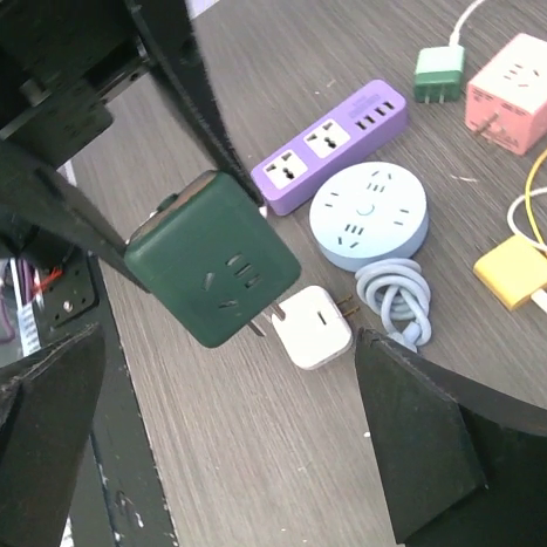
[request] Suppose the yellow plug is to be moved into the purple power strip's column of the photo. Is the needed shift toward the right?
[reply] no
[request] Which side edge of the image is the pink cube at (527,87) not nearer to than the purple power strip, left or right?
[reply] left
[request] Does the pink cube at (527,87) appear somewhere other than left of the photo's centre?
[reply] yes
